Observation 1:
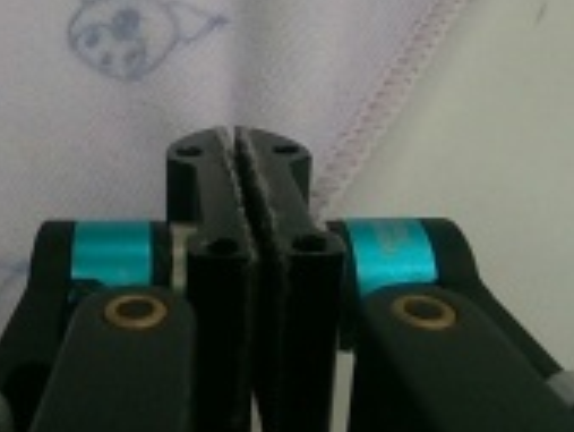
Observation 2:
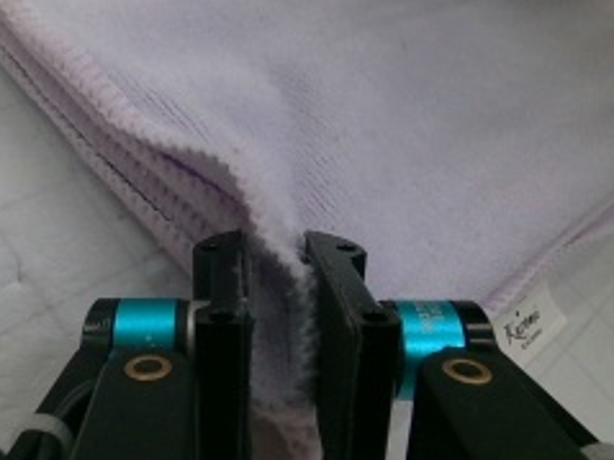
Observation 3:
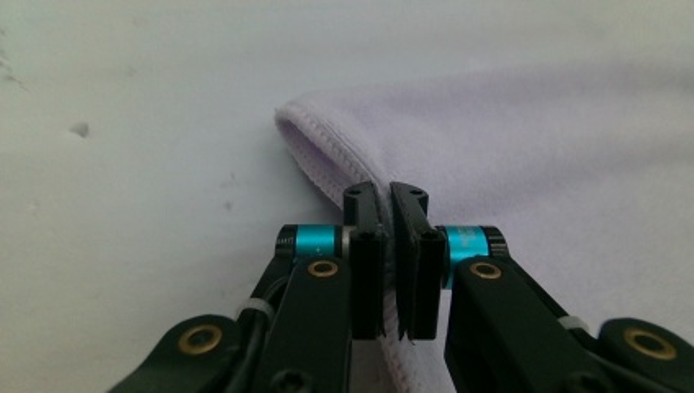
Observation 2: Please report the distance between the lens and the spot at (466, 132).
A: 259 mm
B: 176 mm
B
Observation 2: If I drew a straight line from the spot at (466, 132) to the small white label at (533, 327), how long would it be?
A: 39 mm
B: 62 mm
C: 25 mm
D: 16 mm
B
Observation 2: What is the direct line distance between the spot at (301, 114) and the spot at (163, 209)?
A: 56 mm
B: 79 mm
A
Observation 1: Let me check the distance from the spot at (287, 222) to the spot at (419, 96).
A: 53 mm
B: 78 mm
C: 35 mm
A
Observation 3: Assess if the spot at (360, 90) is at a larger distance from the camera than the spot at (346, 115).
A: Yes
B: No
A
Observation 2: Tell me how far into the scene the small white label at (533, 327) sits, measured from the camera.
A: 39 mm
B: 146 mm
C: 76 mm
B
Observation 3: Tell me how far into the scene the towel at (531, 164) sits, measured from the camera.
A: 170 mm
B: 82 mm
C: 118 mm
A
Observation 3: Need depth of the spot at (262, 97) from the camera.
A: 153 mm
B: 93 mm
A
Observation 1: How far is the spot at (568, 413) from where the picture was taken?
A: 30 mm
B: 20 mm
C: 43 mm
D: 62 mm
D
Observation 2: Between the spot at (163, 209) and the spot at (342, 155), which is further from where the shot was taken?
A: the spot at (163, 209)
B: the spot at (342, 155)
B
